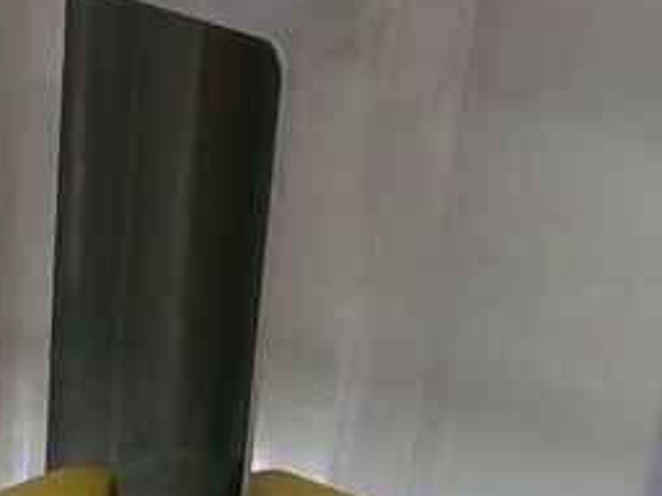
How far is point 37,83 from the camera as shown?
13.7 centimetres

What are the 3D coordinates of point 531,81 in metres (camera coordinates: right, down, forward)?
(0.026, -0.022, 0.136)

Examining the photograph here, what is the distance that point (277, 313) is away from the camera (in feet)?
0.483

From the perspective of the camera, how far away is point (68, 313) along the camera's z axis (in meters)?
0.098

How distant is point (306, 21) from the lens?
0.134 meters

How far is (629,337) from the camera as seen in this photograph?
147 mm

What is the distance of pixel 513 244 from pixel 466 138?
16 mm

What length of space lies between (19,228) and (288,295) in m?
0.040

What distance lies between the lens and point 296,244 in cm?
14.4

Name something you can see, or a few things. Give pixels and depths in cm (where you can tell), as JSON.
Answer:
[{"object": "clear box", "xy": [583, 205]}, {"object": "black card", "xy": [164, 282], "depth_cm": 9.2}]

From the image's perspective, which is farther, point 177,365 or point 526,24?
point 526,24

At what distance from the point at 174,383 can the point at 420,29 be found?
64 millimetres

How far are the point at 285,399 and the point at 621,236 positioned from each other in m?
0.051

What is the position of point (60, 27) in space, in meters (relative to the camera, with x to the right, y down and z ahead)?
(-0.037, -0.030, 0.135)

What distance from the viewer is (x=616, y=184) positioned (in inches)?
5.53

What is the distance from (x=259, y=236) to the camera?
3.59 inches

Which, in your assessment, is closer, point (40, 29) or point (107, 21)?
point (107, 21)

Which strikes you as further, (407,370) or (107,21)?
(407,370)
